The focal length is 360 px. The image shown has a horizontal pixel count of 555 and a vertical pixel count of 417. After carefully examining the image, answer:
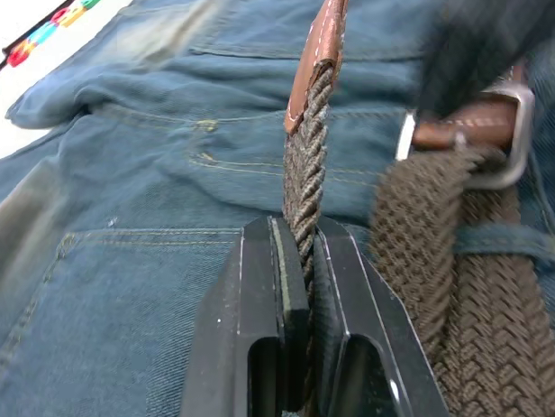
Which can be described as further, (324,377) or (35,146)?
(35,146)

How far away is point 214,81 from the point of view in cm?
25.3

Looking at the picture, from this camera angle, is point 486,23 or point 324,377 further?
point 486,23

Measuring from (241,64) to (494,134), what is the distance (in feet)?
0.59

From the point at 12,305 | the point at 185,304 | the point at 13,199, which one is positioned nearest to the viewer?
the point at 185,304

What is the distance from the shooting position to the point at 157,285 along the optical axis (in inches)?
6.85

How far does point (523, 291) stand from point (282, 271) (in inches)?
3.02

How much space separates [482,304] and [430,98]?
2.59 inches

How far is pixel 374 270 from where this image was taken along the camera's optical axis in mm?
69

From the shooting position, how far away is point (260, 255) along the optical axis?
7.0 centimetres

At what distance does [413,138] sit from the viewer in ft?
0.42

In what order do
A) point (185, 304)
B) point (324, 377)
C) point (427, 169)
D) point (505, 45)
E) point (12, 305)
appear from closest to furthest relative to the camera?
point (324, 377) → point (505, 45) → point (427, 169) → point (185, 304) → point (12, 305)

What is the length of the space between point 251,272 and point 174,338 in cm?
10.5

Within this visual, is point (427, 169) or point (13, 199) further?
point (13, 199)

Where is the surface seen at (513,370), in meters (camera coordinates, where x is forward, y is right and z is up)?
(0.088, 0.059, -0.040)

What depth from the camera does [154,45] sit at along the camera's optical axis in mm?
345

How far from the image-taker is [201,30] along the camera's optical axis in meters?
0.32

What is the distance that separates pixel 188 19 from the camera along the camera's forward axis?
35.1cm

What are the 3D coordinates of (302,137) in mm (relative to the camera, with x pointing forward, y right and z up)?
(87, 6, 17)

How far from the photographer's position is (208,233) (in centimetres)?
17.8

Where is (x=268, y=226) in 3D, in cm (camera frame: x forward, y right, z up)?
(8.1, -0.2, -0.4)

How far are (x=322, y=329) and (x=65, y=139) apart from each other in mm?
296

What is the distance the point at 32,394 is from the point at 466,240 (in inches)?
7.93
